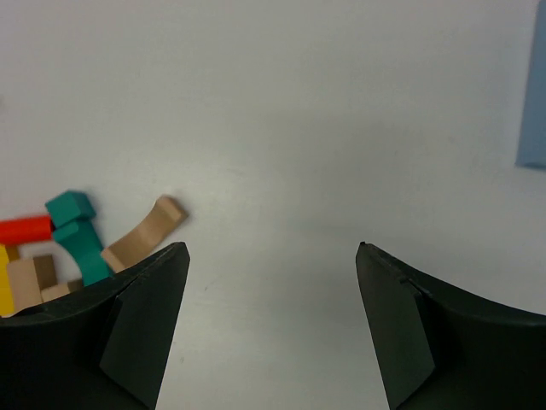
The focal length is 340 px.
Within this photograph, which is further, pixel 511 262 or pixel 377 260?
pixel 511 262

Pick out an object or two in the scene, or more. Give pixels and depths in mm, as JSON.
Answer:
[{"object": "teal block", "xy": [77, 231], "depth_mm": 284}, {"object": "light-blue bin", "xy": [533, 94], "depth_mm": 301}]

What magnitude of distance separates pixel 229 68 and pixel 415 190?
0.670 ft

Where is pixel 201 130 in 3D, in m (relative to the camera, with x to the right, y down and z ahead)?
(-0.063, -0.068, 0.310)

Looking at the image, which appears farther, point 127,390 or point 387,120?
point 387,120

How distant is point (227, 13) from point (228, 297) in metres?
0.264

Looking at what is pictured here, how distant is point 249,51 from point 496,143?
0.243 m

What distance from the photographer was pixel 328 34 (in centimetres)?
31.2

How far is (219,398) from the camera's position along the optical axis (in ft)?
0.979

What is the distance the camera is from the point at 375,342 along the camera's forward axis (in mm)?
120

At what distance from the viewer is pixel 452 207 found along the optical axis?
0.303 meters

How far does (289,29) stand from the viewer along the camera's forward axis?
1.027ft

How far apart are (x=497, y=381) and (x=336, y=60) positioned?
0.993 ft

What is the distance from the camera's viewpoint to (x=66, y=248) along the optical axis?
0.952 ft

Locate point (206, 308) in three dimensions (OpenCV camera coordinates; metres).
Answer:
(-0.057, 0.095, 0.302)

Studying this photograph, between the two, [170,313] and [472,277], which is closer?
[170,313]

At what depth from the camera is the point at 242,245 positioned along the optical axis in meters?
0.305

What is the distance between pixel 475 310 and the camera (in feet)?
0.235
